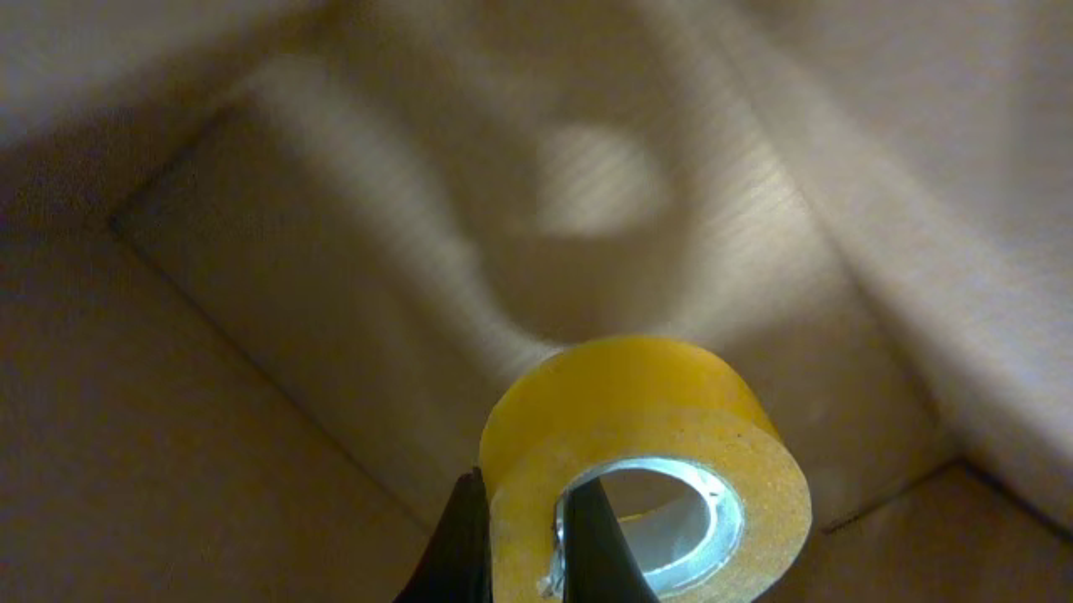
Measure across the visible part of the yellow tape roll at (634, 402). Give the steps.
Physical size ≈ 4.8 cm
Opposite edges: (483, 469), (798, 469)
Size in the image = 798 - 483 = 315 px
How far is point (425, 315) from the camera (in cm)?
13.2
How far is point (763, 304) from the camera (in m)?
0.133
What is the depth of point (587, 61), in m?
0.115
